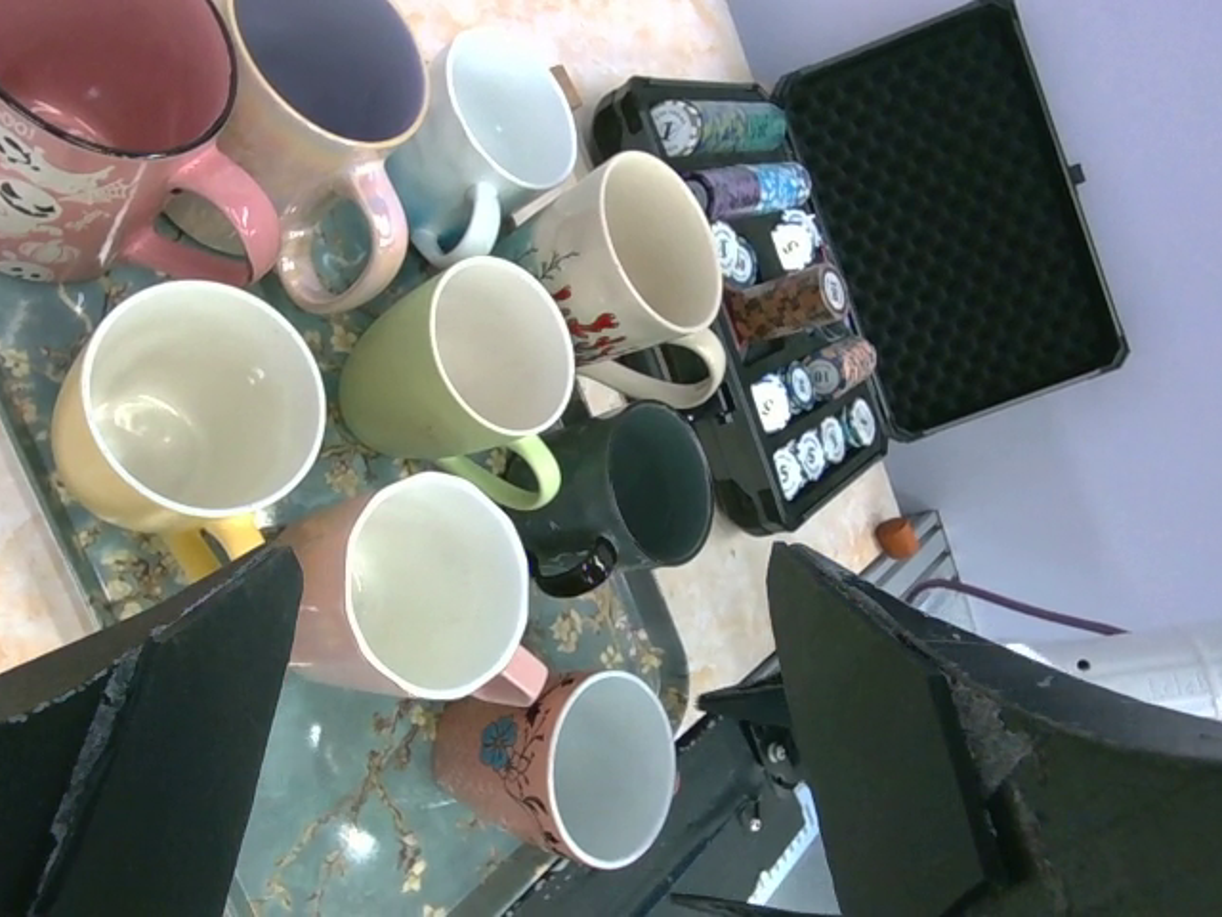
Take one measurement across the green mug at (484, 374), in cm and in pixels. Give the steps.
True span: about 9.5 cm
Edges: (370, 325), (563, 408)
Apparent span = sqrt((563 - 370)^2 + (408 - 325)^2) = 210 px
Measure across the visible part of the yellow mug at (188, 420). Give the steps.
True span: about 9.1 cm
Edges: (119, 524), (268, 304)
Apparent span = sqrt((268 - 119)^2 + (524 - 304)^2) = 266 px
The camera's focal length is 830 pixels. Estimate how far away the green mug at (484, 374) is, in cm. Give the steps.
Depth = focal length * true span / apparent span = 830 * 9.5 / 210 = 37.5 cm
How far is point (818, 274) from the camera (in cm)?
54.3
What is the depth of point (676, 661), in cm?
53.7
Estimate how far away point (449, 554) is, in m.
0.340
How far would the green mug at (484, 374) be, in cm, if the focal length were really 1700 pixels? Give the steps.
Depth = focal length * true span / apparent span = 1700 * 9.5 / 210 = 76.9 cm
